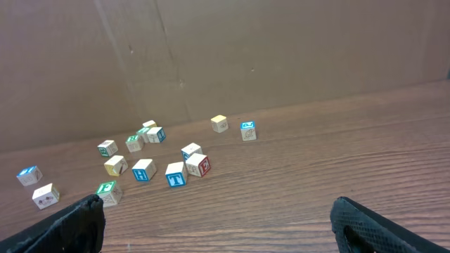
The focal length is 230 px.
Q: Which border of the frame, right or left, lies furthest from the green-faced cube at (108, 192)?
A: Right.
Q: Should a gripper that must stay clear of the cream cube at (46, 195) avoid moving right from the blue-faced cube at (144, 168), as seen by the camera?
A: No.
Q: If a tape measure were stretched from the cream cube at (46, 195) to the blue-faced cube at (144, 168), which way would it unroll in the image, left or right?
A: Right.
